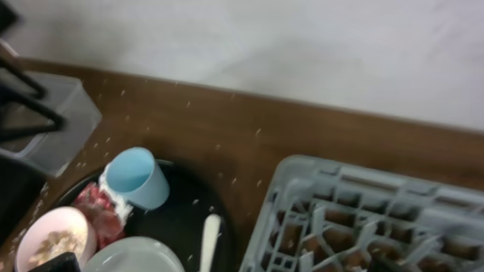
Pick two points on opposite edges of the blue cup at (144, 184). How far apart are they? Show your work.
Physical size ≈ 10.1 cm
Opposite edges: (117, 157), (163, 203)
Size in pixels = √((163 - 117)² + (203 - 157)²) = 65 px
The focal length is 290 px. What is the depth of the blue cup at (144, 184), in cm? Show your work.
Depth = focal length × physical size / size in pixels = 290 × 10.1 / 65 = 45.1 cm
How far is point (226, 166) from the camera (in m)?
0.496
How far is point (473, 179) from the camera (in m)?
0.389
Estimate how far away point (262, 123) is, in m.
0.528
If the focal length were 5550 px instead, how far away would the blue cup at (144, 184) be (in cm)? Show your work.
Depth = focal length × physical size / size in pixels = 5550 × 10.1 / 65 = 862.4 cm
